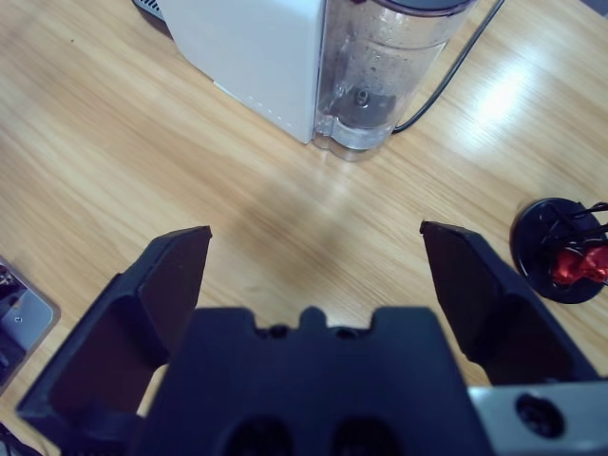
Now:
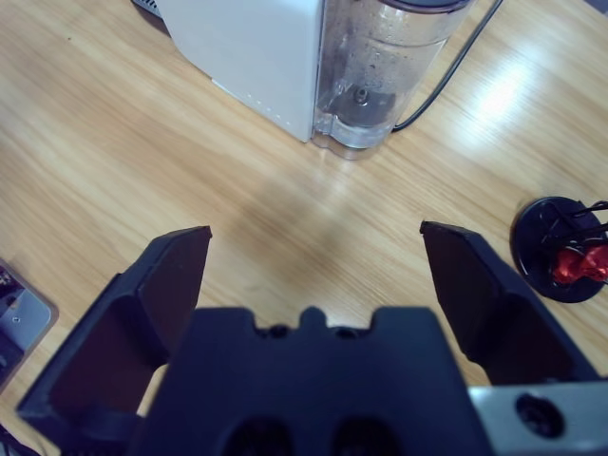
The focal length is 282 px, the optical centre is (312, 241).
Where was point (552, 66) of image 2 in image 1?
[552, 68]
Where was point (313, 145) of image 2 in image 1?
[314, 147]
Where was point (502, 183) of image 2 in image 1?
[501, 185]
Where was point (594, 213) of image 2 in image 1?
[594, 214]
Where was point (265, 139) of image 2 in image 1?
[266, 140]
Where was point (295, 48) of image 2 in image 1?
[297, 51]
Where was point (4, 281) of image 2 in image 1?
[6, 281]
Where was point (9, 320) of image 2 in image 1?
[12, 320]
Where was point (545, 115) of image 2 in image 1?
[545, 117]
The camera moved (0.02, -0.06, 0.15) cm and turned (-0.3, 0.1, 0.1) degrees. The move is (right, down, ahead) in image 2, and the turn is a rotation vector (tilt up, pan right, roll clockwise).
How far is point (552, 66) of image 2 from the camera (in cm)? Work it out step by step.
Match in image 1: (552, 68)
Lens distortion: too large to triangulate
Estimated depth ≈ 33.5 cm
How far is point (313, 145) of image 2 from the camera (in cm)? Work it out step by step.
Match in image 1: (314, 147)
Lens distortion: small
Without the rotation = (314, 147) rotated by (0.3, -0.1, -0.1) degrees = (313, 145)
Disparity in x = 313 - 313 = 0 px, too small to triangulate
Estimated depth ≈ 29.9 cm
